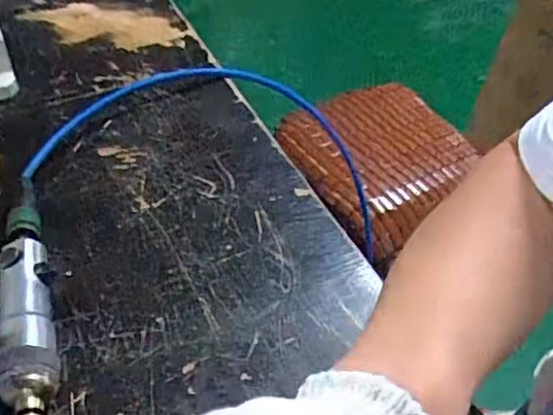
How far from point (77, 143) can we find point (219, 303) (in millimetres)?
252

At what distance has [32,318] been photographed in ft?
1.34

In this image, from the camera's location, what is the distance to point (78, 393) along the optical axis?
1.346 feet

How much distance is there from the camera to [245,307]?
47.8cm

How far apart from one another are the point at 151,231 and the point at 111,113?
0.19 m

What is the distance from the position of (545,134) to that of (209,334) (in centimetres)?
26.3

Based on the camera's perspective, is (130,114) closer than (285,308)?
No

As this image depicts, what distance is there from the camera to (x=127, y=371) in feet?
1.41

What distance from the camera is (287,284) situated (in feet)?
1.63

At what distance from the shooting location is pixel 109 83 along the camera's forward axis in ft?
2.31

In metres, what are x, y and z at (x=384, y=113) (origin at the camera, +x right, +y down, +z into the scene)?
(0.203, -0.177, 1.186)

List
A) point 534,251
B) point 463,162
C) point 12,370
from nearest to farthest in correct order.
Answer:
point 534,251, point 12,370, point 463,162

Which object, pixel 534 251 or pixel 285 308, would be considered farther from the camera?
pixel 285 308

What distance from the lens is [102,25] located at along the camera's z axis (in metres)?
0.79

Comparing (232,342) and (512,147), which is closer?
(512,147)

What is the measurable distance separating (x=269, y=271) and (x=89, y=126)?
0.27 meters

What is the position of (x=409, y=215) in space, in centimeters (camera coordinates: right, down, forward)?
(21.6, 1.5, 101.6)

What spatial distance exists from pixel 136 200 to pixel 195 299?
0.13 metres

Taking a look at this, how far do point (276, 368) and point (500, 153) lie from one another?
0.689 ft

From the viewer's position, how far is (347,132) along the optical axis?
1.15 meters

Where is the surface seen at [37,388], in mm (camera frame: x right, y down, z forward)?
(-159, 120, 380)

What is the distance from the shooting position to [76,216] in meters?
0.53

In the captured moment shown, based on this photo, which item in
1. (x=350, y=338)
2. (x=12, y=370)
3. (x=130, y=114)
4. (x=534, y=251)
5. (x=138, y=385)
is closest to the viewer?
(x=534, y=251)
